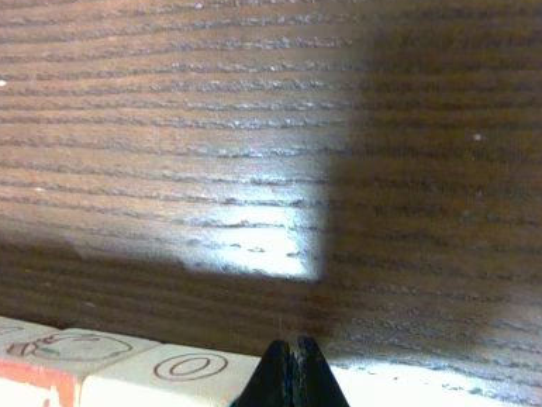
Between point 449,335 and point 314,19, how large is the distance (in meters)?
0.066

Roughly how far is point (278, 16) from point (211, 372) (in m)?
0.072

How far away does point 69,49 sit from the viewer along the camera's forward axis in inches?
4.00

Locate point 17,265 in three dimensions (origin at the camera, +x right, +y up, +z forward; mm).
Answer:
(-68, -17, 123)

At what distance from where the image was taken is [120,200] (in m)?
0.107

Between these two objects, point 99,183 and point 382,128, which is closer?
point 382,128

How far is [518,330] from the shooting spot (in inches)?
3.35

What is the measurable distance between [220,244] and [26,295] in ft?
0.205

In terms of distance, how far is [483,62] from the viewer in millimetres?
76

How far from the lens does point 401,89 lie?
0.082 metres

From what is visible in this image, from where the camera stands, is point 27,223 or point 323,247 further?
point 27,223

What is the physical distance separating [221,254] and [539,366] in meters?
0.068

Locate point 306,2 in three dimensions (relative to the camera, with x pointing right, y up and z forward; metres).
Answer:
(0.006, 0.037, 0.083)

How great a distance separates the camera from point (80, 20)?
99 millimetres

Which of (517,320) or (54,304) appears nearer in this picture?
(517,320)

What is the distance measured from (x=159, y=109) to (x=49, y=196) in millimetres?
39

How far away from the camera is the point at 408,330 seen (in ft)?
0.302

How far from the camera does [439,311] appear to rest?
89mm

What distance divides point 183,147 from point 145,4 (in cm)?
3.0

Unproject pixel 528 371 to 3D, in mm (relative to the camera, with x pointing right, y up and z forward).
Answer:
(50, -32, 86)

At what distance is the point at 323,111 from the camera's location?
87 millimetres
